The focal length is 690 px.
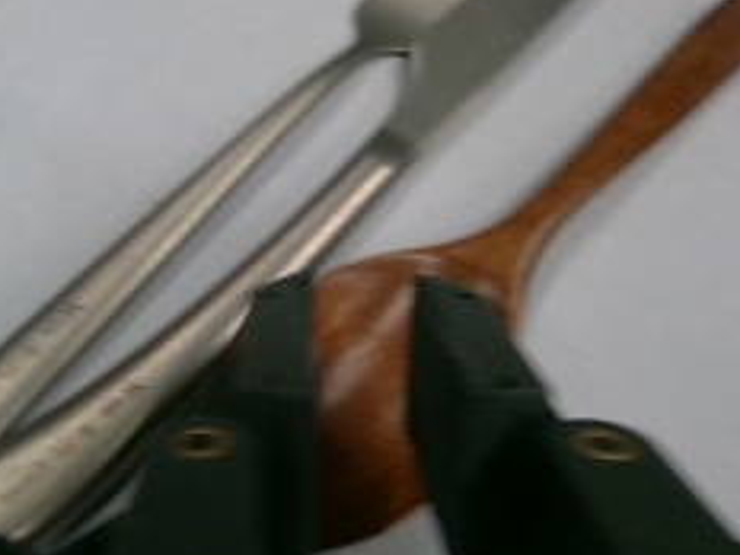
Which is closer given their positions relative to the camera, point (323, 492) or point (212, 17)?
point (323, 492)

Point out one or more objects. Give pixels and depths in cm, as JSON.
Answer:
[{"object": "wooden spoon", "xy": [515, 228], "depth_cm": 14.6}]

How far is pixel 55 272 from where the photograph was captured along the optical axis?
130 millimetres

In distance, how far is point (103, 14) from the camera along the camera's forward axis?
0.16 m

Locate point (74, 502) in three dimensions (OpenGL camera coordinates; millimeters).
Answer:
(-49, -38, -110)

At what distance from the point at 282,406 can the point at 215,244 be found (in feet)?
0.23

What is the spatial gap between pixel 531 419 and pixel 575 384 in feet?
0.21

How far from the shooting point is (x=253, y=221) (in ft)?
0.46

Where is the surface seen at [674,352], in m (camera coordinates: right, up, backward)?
(0.059, -0.015, -0.141)

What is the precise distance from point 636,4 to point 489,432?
0.15m

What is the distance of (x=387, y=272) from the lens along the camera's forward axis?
11.9cm

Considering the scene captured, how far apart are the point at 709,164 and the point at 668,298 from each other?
1.52 inches

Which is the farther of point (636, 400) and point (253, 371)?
point (636, 400)

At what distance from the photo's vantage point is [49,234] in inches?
5.27

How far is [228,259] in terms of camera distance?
0.14 metres

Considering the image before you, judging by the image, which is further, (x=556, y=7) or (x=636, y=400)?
(x=556, y=7)

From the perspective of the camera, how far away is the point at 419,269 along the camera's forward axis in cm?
12.0

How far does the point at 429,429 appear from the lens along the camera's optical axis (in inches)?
3.50
